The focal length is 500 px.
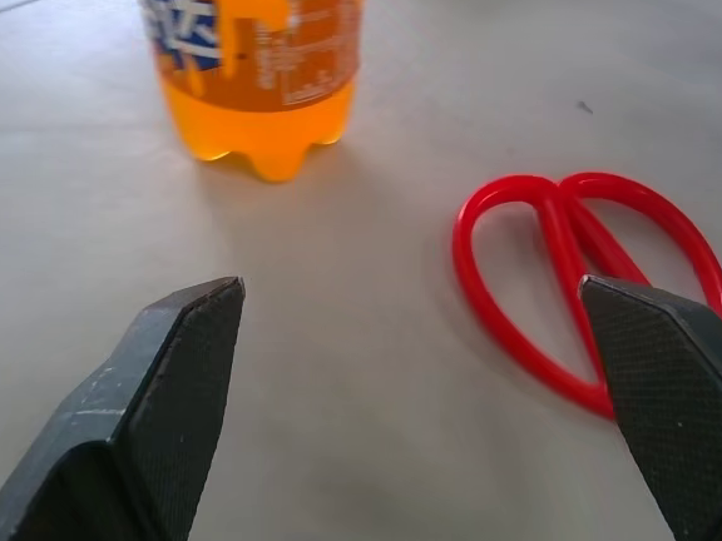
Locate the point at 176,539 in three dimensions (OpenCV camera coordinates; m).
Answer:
(-0.025, 0.036, 0.066)

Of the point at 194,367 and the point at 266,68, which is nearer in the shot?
the point at 194,367

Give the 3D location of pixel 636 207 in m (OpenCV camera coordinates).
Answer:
(0.094, -0.022, 0.167)

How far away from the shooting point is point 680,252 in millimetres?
161

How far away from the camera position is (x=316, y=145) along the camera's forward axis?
0.174 metres

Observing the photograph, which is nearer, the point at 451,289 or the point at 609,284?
the point at 609,284

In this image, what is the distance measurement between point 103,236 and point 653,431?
0.464ft

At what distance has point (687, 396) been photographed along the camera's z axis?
0.067 metres

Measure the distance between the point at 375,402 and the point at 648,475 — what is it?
0.194ft

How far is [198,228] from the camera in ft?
0.488

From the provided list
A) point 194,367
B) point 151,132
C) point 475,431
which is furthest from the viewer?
point 151,132

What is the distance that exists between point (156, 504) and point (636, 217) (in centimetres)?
16.8

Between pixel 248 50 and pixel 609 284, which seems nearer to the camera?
pixel 609 284

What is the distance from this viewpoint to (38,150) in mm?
161

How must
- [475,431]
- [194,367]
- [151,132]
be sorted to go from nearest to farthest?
[194,367]
[475,431]
[151,132]

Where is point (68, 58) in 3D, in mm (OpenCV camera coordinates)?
(-112, -81, 191)

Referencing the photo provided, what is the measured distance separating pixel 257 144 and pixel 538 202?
9.2 centimetres

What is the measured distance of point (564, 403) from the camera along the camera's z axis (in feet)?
0.405

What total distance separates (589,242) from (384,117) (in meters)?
0.086

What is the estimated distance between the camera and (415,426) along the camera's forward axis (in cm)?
11.6

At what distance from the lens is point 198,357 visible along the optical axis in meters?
0.076

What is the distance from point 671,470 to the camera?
2.77 inches

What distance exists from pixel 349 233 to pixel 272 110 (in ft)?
0.138
